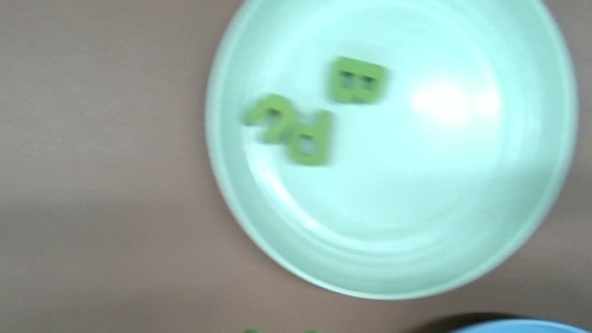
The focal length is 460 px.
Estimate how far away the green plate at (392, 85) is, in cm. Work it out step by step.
Real span ≈ 19.9 cm
Opposite edges: (207, 115), (576, 115)
Span in the image = 576 − 207 = 369 px
Distance = focal length × real span ÷ span in the image = 460 × 19.9 ÷ 369 = 24.8 cm
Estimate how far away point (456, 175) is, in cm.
27.2
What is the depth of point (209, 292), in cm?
29.0
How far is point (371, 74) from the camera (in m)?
0.26
